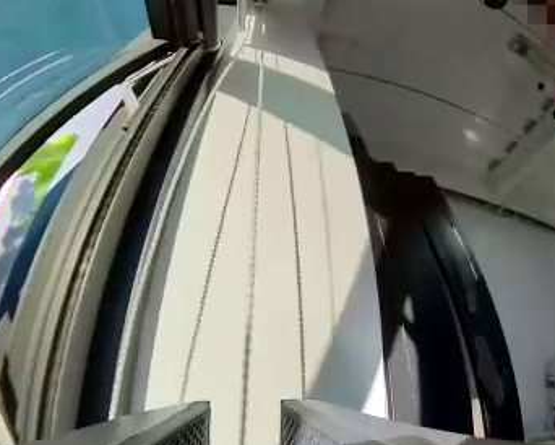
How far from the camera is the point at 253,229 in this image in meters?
0.287

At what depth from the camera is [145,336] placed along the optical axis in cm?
19.8

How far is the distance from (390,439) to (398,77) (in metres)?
1.973

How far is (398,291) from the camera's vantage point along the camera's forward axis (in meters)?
0.332

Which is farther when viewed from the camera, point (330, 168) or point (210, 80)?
point (210, 80)

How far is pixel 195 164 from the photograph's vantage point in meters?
0.340

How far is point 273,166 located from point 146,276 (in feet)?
0.738

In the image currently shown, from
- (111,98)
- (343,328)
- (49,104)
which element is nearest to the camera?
(343,328)

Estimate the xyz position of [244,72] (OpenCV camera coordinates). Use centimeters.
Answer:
(-6.6, -34.0, 53.1)

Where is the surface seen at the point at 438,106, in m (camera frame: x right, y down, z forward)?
(1.157, -0.879, 1.637)

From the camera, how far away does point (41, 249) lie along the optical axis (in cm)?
21.3

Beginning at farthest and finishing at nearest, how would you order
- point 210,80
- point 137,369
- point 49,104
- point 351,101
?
point 351,101
point 210,80
point 49,104
point 137,369

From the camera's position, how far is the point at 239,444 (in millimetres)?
155

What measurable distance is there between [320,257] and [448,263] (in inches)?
16.89

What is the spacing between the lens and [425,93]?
62.53 inches

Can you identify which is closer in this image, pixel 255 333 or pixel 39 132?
pixel 255 333

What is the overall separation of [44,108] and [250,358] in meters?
0.482

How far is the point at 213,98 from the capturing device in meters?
0.451

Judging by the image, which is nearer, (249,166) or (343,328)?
(343,328)

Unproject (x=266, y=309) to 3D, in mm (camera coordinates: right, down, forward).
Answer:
(-10, 86, 234)

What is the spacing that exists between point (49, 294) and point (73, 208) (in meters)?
0.129

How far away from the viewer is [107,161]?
24.1 centimetres

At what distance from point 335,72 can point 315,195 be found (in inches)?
62.55
